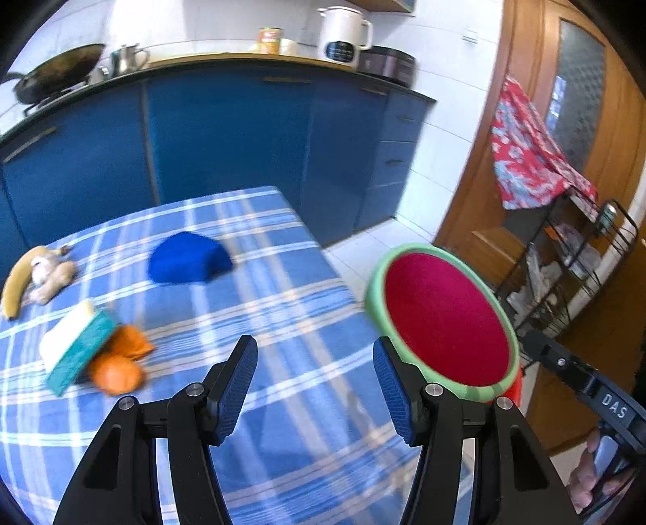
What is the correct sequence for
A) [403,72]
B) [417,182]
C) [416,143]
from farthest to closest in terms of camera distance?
[417,182], [416,143], [403,72]

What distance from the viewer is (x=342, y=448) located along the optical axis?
147 mm

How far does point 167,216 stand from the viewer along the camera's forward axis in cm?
31.7

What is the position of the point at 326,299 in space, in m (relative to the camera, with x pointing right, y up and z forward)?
(0.009, -0.023, 0.246)

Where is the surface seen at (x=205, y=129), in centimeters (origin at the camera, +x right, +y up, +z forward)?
(-26.4, 34.8, 47.2)

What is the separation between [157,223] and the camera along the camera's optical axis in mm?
301

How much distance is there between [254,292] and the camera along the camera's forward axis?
24.0cm

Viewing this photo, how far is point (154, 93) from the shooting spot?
328 millimetres

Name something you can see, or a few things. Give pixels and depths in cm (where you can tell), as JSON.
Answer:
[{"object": "blue plaid tablecloth", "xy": [242, 307], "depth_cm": 22.6}, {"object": "blue cloth", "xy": [188, 259], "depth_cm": 21.9}, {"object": "banana", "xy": [16, 279]}]

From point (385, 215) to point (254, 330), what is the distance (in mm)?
1319

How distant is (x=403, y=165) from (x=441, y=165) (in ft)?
0.71

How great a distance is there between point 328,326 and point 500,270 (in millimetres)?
1296

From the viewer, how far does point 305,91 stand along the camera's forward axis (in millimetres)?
572

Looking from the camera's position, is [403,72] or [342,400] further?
[403,72]

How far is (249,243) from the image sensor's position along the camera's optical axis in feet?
0.95

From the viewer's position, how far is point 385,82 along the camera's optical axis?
2.280ft

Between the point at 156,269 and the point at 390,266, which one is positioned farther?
the point at 390,266

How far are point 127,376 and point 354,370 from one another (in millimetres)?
185
